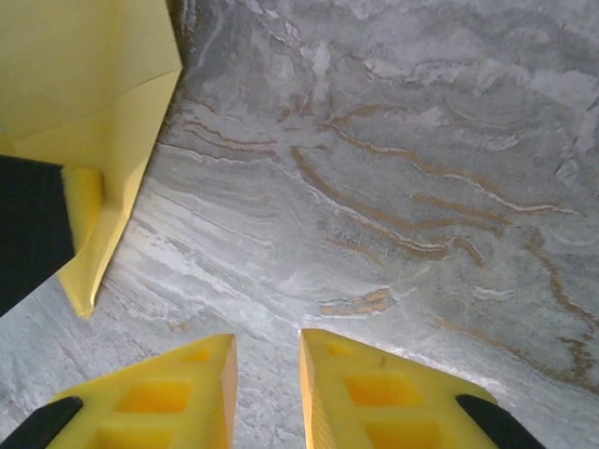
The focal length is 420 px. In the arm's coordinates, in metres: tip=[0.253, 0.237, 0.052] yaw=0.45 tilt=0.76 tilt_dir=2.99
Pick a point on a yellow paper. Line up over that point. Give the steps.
Yellow paper: pixel (60, 12)
Where the gripper would land: (349, 306)
Offset right in the picture ≈ -0.110 m
Offset up in the picture ≈ 0.105 m
Picture right, in the arm's axes = (cos(yaw), sin(yaw)) = (cos(0.45), sin(0.45)) = (0.900, 0.435)
Picture up, in the arm's axes = (-sin(yaw), cos(yaw)) = (-0.435, 0.900)
Move = offset right · picture right + offset up · picture up = -0.110 · (0.900, 0.435) + 0.105 · (-0.435, 0.900) = (-0.145, 0.047) m
Goal = tip + move = (0.253, 0.237) + (-0.145, 0.047) = (0.108, 0.284) m
Length of the move = √((-0.145)² + 0.047²) = 0.152 m
Lined up before the move (within 0.02 m)? 0.152 ≥ 0.02, so no
